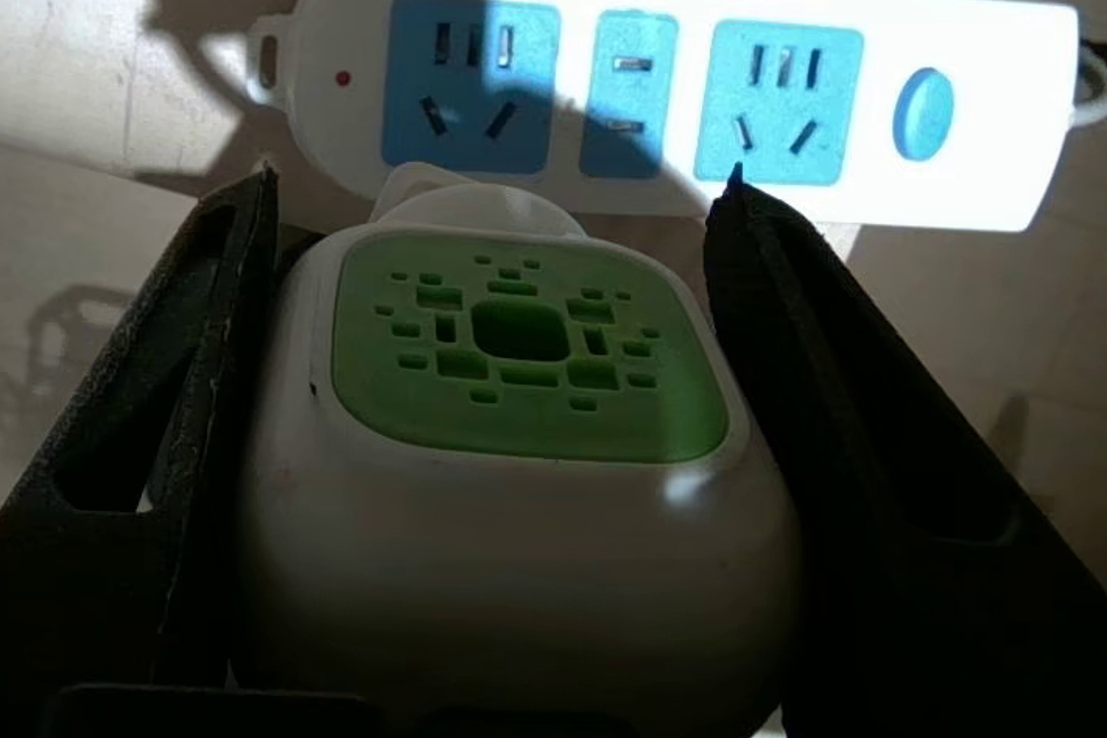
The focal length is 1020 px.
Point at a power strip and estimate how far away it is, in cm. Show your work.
Location: (589, 81)
Edge pixels: (249, 61), (1068, 117)
Size in the image = sqrt((1068 - 249)^2 + (117 - 61)^2) = 821 px
Real size ≈ 18.6 cm
Depth = focal length * real size / size in the image = 1020 * 18.6 / 821 = 23.1 cm
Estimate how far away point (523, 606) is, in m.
0.076
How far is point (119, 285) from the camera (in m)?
1.033
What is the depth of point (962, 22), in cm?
22.2
